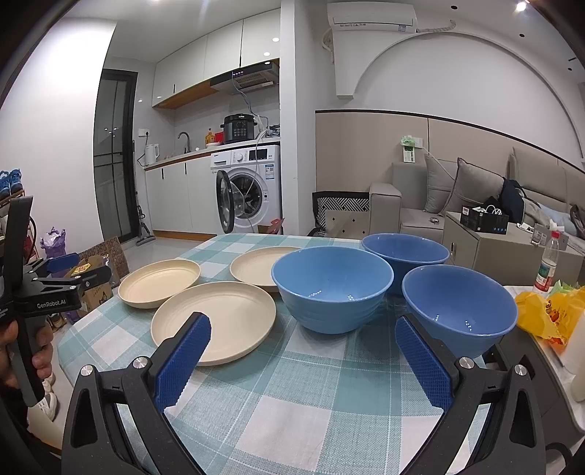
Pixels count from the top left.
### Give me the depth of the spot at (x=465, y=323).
0.26 m

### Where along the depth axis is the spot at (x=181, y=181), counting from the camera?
1.93 m

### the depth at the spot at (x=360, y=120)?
1.70 m

